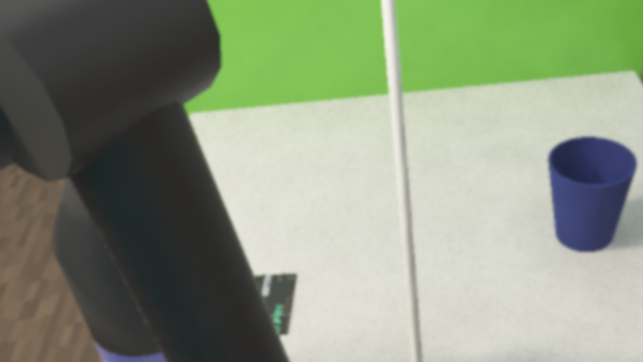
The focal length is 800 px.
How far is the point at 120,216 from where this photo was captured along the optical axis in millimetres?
285

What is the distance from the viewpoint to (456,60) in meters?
1.058

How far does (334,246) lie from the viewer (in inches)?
33.27

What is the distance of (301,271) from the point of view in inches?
32.28

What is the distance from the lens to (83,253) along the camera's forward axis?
49.6cm
